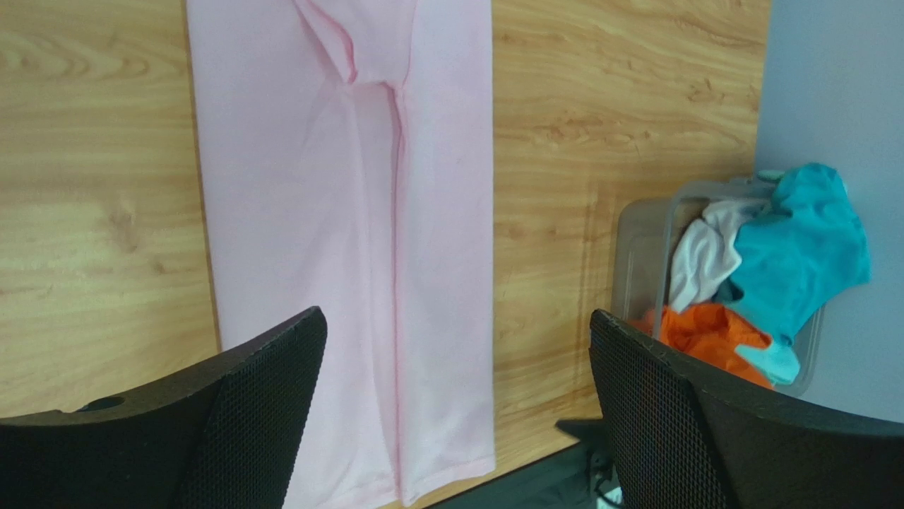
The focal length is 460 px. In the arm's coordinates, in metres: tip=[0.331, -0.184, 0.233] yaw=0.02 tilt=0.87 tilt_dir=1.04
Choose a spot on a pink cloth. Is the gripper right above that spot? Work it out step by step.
Pink cloth: at (343, 83)
Spot straight below the gripper: (296, 240)
Gap right in the picture ≈ 0.039 m
Gap up in the picture ≈ 0.115 m
Picture right, in the arm's axes = (cos(yaw), sin(yaw)) = (cos(0.02), sin(0.02)) = (1.000, 0.020)
Picture up, in the arm's axes = (-sin(yaw), cos(yaw)) = (-0.020, 1.000)
Move = gap right * picture right + gap up * picture up = 0.039 * (1.000, 0.020) + 0.115 * (-0.020, 1.000) = (0.037, 0.116) m
Goal = tip + move = (0.331, -0.184) + (0.037, 0.116) = (0.368, -0.068) m
Length of the move = sqrt(0.037^2 + 0.116^2) = 0.122 m
Lined up (within 0.02 m)? 0.122 >= 0.02, so no
